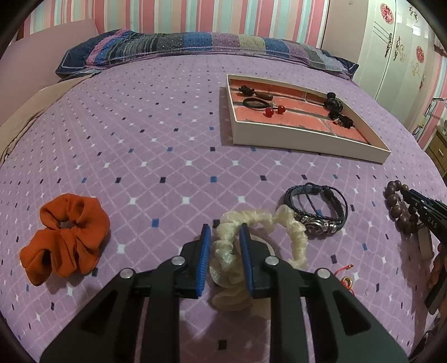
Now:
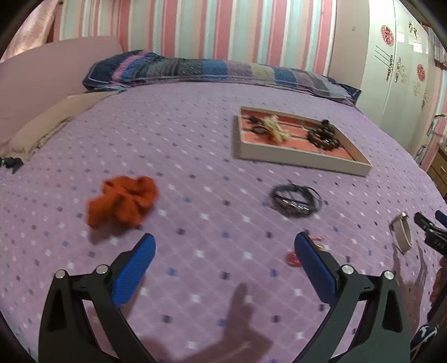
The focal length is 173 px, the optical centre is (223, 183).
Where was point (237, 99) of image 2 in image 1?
[224, 69]
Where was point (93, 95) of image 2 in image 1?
[65, 83]
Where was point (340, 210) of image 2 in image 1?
[367, 216]
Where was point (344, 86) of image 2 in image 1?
[340, 59]
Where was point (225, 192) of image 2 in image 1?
[213, 204]
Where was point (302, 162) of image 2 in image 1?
[317, 147]
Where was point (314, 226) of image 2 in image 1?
[343, 247]
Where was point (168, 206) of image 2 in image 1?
[127, 236]
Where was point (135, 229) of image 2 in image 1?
[89, 275]
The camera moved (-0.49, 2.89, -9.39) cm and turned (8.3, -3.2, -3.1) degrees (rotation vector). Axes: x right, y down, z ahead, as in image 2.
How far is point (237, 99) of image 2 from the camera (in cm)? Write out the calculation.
Match in image 1: (224, 69)
Lens distortion: too large to triangulate
Depth by eye ≈ 63.9 cm
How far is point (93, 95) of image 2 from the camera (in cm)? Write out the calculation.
Match in image 1: (65, 83)
Lens distortion: too large to triangulate
Depth by eye ≈ 67.7 cm
